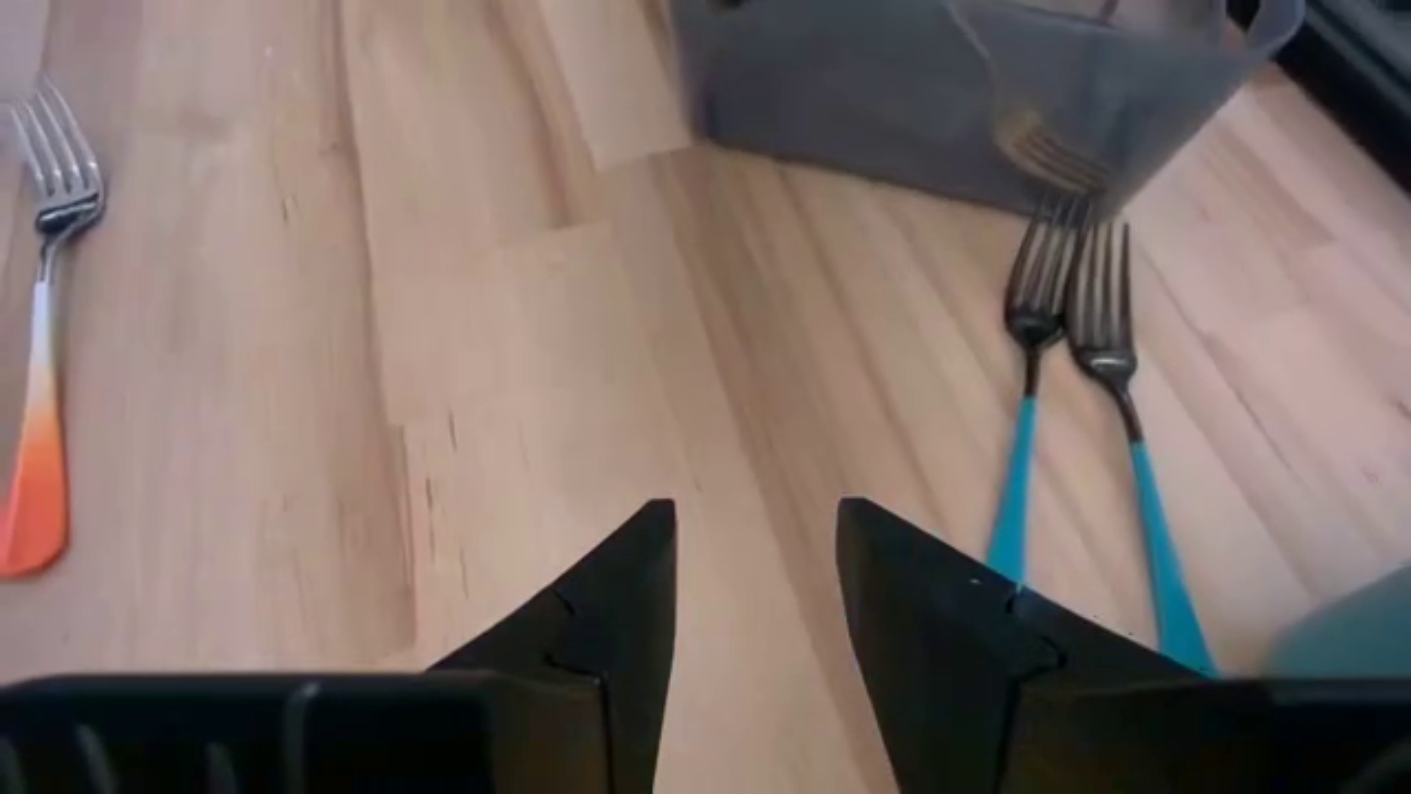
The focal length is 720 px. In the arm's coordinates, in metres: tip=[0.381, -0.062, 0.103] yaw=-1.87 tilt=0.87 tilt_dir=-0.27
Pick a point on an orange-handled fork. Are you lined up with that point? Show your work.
Orange-handled fork: at (45, 331)
Where the gripper would land, going straight down: (752, 652)
Error right in the image ≈ -0.255 m
Error up in the image ≈ 0.110 m
Image right, in the arm's axes = (cos(yaw), sin(yaw)) = (cos(-1.87), sin(-1.87)) = (-0.295, -0.956)
Image up, in the arm's axes = (-sin(yaw), cos(yaw)) = (0.956, -0.295)
Move = error right · image right + error up · image up = -0.255 · (-0.295, -0.956) + 0.110 · (0.956, -0.295) = (0.180, 0.211) m
Goal = tip + move = (0.381, -0.062) + (0.180, 0.211) = (0.561, 0.149) m
Length of the move = √(0.180² + 0.211²) = 0.277 m
Lined up (within 0.02 m)? 0.277 ≥ 0.02, so no
